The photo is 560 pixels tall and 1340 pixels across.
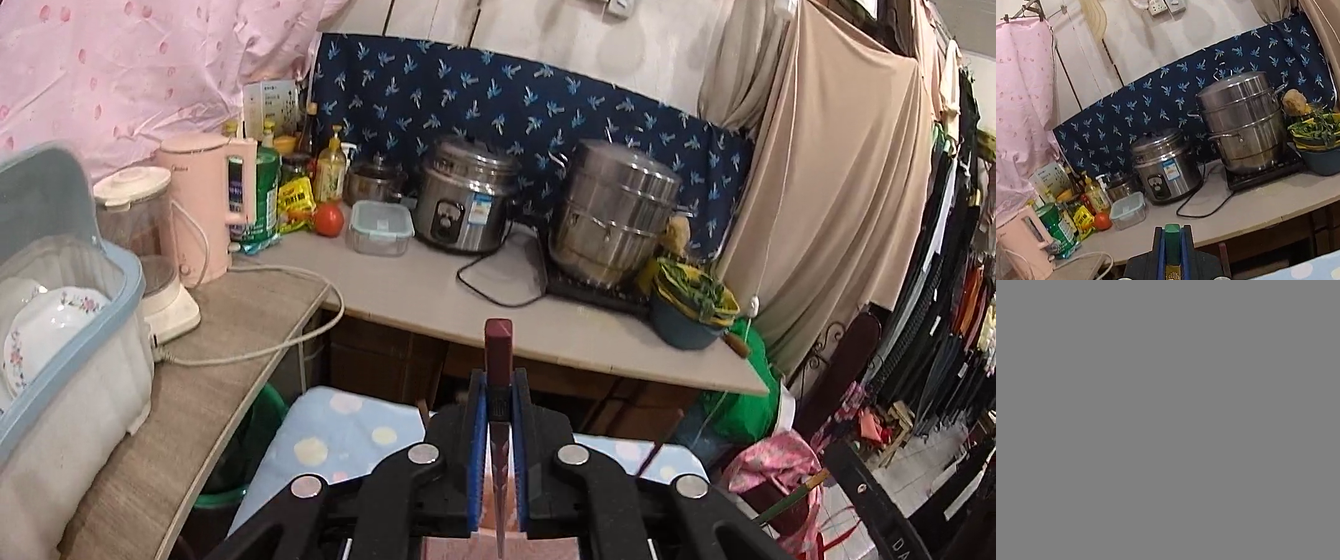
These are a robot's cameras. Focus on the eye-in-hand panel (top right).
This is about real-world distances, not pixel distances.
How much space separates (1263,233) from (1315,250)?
0.258 m

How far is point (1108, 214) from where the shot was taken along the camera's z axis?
1068 millimetres

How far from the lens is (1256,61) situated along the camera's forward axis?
107.8 centimetres

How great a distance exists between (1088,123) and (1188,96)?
1.773 feet

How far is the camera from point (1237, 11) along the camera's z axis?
3.769 ft

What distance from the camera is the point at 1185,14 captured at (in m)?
1.191

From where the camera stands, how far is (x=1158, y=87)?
46.23 inches

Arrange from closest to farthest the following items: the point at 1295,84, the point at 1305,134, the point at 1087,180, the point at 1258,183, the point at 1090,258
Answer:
the point at 1305,134 → the point at 1090,258 → the point at 1258,183 → the point at 1295,84 → the point at 1087,180

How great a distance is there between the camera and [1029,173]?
112.7 cm

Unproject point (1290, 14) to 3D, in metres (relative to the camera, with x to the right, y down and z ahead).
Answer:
(0.575, -0.627, 1.002)

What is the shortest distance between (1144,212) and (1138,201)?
0.067 m

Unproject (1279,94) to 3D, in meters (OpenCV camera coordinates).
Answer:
(0.466, -0.203, 0.974)

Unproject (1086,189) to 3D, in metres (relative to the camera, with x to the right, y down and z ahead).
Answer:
(-0.396, 0.233, 1.161)

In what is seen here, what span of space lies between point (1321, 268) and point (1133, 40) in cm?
126.8

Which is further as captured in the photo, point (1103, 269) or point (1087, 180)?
point (1087, 180)

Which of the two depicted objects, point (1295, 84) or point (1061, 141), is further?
point (1061, 141)

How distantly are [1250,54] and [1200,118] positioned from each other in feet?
1.283

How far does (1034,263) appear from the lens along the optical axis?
68.3 centimetres

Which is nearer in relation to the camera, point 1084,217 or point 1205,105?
point 1205,105

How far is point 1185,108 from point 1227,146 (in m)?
0.397

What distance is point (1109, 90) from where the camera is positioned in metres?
1.335

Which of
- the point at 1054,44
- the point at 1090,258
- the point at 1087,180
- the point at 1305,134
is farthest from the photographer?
the point at 1054,44

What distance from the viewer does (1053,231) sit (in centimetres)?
84.4
